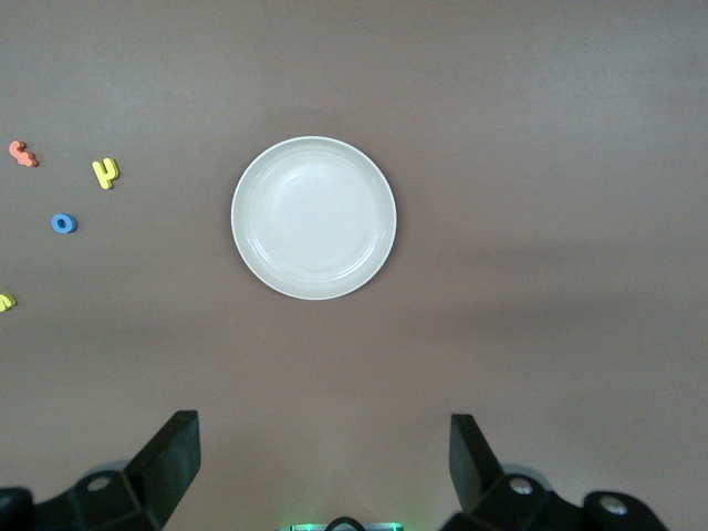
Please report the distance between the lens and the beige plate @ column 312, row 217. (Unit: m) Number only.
0.535

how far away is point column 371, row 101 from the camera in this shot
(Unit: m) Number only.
0.506

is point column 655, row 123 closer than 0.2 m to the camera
no

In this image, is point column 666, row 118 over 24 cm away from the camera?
yes

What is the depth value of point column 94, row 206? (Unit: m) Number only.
0.532

